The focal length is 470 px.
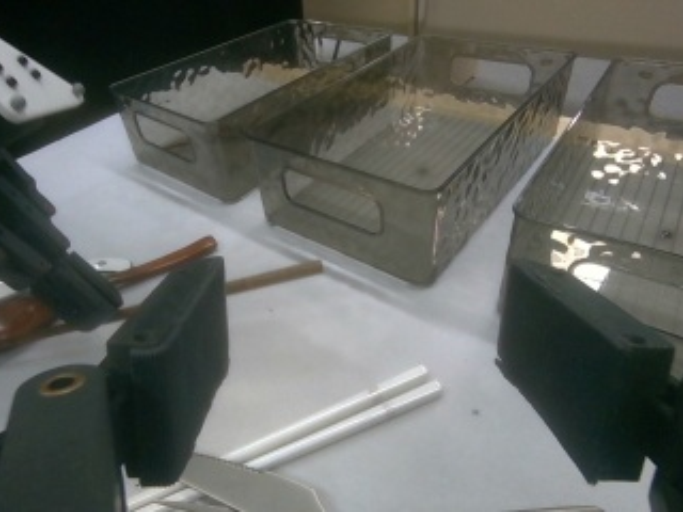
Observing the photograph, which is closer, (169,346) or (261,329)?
(169,346)

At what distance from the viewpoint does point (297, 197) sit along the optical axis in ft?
1.25

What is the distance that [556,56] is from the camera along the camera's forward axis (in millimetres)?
415

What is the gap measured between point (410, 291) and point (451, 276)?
0.03 meters

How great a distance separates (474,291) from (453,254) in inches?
1.23

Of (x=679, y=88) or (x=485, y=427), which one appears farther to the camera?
(x=679, y=88)

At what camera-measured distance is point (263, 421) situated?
24.4cm

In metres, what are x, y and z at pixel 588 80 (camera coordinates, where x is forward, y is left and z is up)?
(0.511, -0.267, 0.191)

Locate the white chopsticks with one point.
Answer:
(340, 417)

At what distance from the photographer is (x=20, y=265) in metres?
0.21

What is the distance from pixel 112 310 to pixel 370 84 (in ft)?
0.99

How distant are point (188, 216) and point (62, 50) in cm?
34.4

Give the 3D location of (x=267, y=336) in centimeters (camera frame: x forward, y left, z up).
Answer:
(28.6, 4.6, -5.0)

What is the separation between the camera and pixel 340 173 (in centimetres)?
28.8

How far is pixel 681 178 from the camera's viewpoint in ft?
1.26

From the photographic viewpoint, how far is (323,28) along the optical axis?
550 millimetres

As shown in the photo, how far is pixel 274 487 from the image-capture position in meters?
0.21

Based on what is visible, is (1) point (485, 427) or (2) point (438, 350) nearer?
(1) point (485, 427)
